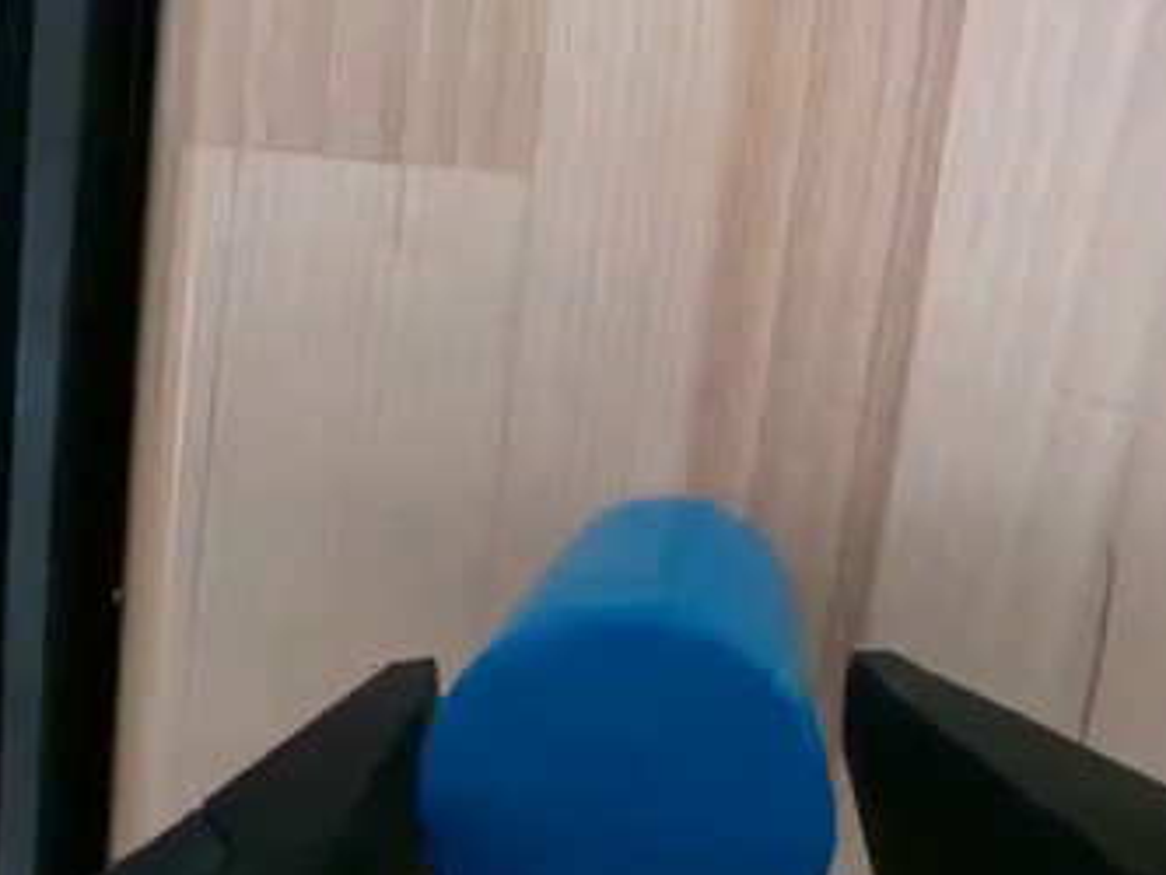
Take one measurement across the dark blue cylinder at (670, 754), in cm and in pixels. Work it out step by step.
Physical size ≈ 3.0 cm
Edge pixels: (419, 803), (821, 726)
Apparent size = sqrt((821 - 419)^2 + (803 - 726)^2) = 409 px
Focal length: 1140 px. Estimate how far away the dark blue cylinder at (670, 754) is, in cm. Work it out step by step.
Depth = focal length * physical size / apparent size = 1140 * 3.0 / 409 = 8.4 cm
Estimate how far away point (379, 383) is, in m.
0.139
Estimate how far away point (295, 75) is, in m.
0.136
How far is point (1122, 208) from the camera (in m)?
0.122
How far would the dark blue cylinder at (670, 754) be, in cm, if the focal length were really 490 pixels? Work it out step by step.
Depth = focal length * physical size / apparent size = 490 * 3.0 / 409 = 3.6 cm
